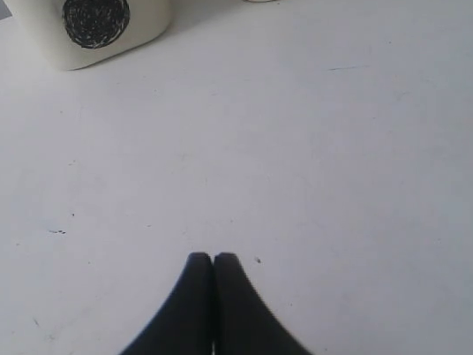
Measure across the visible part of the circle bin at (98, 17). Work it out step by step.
Physical size: about 15.5 cm
Edges: (18, 22), (168, 22)
Apparent size = 168 - 18 = 150 px
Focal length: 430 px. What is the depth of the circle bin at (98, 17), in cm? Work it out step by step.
Depth = focal length * physical size / apparent size = 430 * 15.5 / 150 = 44.4 cm
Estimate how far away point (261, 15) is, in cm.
47.9
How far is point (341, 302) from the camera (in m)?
0.237
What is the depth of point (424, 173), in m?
0.285
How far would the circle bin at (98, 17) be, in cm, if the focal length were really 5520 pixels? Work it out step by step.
Depth = focal length * physical size / apparent size = 5520 * 15.5 / 150 = 570.4 cm
